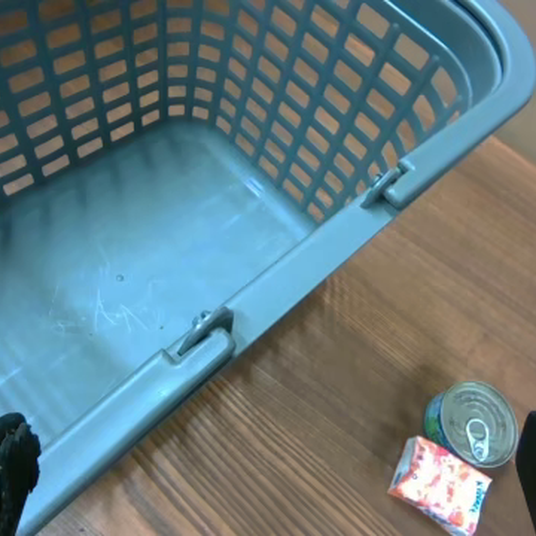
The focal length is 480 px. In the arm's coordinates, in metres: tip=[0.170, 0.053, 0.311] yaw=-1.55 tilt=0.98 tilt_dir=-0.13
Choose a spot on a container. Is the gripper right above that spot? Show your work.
Container: pixel (100, 168)
Spot straight below the gripper: (185, 509)
Gap right in the picture ≈ -0.110 m
Gap up in the picture ≈ 0.290 m
Picture right, in the arm's axes = (cos(yaw), sin(yaw)) = (cos(-1.55), sin(-1.55)) = (0.021, -1.000)
Picture up, in the arm's axes = (-sin(yaw), cos(yaw)) = (1.000, 0.021)
Move = gap right × picture right + gap up × picture up = -0.110 × (0.021, -1.000) + 0.290 × (1.000, 0.021) = (0.288, 0.116) m
New position = tip + move = (0.170, 0.053) + (0.288, 0.116) = (0.458, 0.169) m
Length of the move = √(0.288² + 0.116²) = 0.310 m
Lined up (within 0.02 m)? 0.310 ≥ 0.02, so no
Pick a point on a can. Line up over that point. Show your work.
Can: pixel (471, 423)
Spot straight below the gripper: (185, 509)
Gap right in the picture ≈ 0.242 m
Gap up in the picture ≈ 0.070 m
Picture right, in the arm's axes = (cos(yaw), sin(yaw)) = (cos(-1.55), sin(-1.55)) = (0.021, -1.000)
Picture up, in the arm's axes = (-sin(yaw), cos(yaw)) = (1.000, 0.021)
Move = gap right × picture right + gap up × picture up = 0.242 × (0.021, -1.000) + 0.070 × (1.000, 0.021) = (0.075, -0.241) m
New position = tip + move = (0.170, 0.053) + (0.075, -0.241) = (0.245, -0.188) m
Length of the move = √(0.075² + (-0.241)²) = 0.252 m
Already lined up (within 0.02 m)? 0.252 ≥ 0.02, so no
